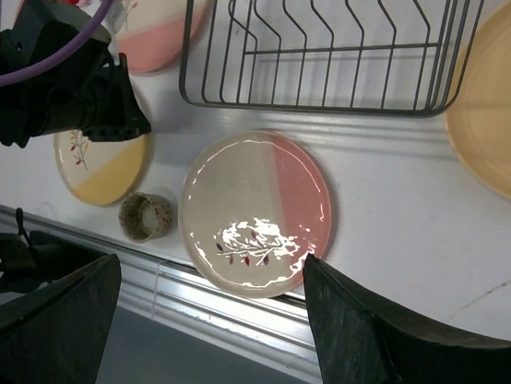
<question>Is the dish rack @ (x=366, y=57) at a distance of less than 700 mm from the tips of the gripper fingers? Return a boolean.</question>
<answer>true</answer>
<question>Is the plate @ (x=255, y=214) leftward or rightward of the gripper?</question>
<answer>right</answer>
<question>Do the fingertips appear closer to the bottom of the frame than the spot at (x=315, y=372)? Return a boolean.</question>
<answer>false</answer>
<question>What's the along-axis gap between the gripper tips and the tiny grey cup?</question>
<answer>about 276 mm</answer>
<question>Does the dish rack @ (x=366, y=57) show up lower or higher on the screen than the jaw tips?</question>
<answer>higher</answer>
